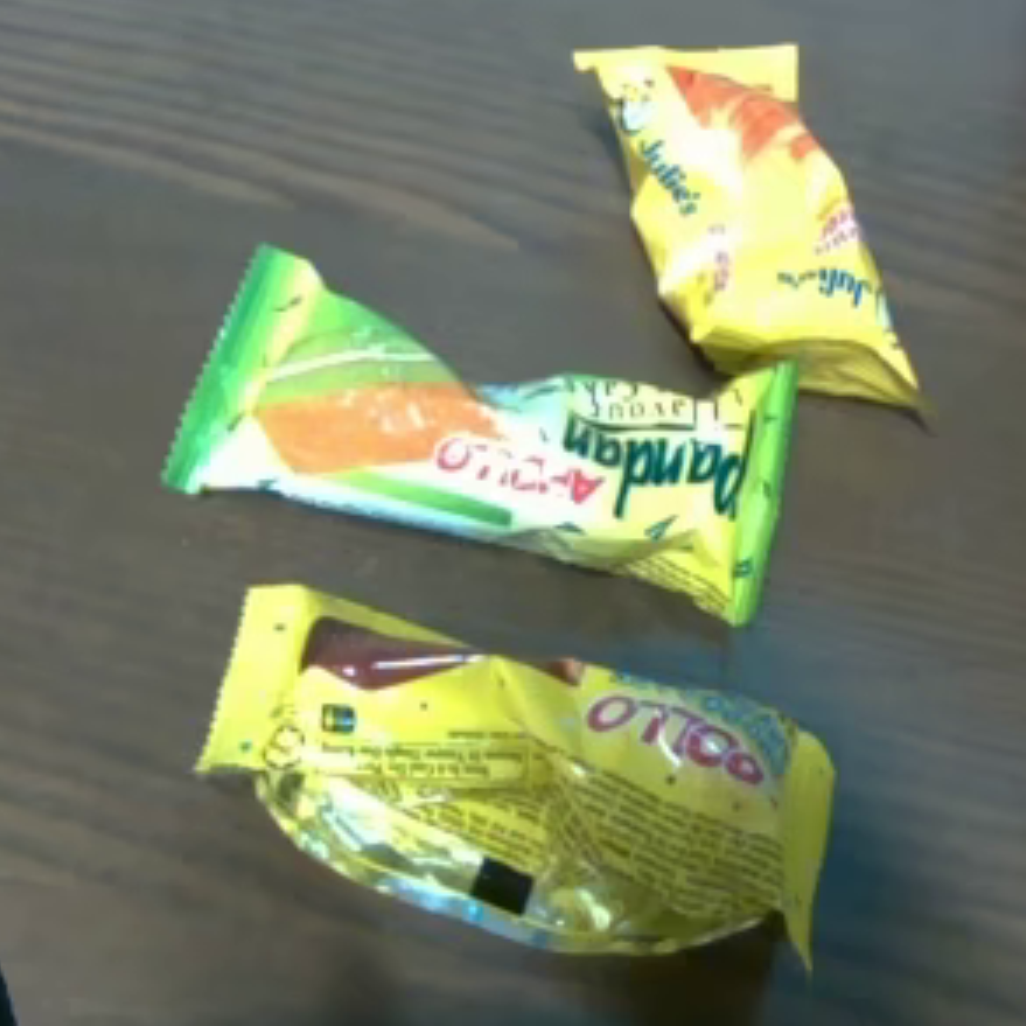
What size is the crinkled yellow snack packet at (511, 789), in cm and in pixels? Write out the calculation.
True span ≈ 10.3 cm
Endpoints: (215, 715), (816, 865)
Span in pixels = √((816 - 215)² + (865 - 715)²) = 619 px
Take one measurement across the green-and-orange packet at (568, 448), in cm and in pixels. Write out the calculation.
True span ≈ 11.9 cm
Endpoints: (209, 363), (778, 498)
Span in pixels = √((778 - 209)² + (498 - 363)²) = 585 px
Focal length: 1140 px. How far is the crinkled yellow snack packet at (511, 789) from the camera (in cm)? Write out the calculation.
Depth = focal length · true span / span in pixels = 1140 · 10.3 / 619 = 19.0 cm
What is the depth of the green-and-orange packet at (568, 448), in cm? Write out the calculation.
Depth = focal length · true span / span in pixels = 1140 · 11.9 / 585 = 23.2 cm
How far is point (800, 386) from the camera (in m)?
0.269
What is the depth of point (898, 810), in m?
0.217
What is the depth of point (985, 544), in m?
0.253
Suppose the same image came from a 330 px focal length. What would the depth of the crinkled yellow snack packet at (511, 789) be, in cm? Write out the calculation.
Depth = focal length · true span / span in pixels = 330 · 10.3 / 619 = 5.5 cm
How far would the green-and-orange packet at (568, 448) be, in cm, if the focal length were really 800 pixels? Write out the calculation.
Depth = focal length · true span / span in pixels = 800 · 11.9 / 585 = 16.3 cm
